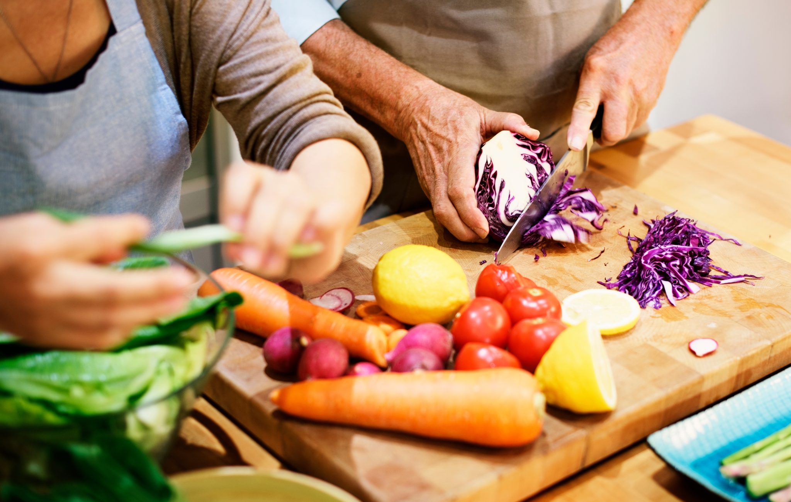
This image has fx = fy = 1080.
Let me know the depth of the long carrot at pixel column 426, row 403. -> 77.0 cm
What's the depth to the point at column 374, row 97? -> 113.8 cm
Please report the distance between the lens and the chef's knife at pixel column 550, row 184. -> 106.4 cm
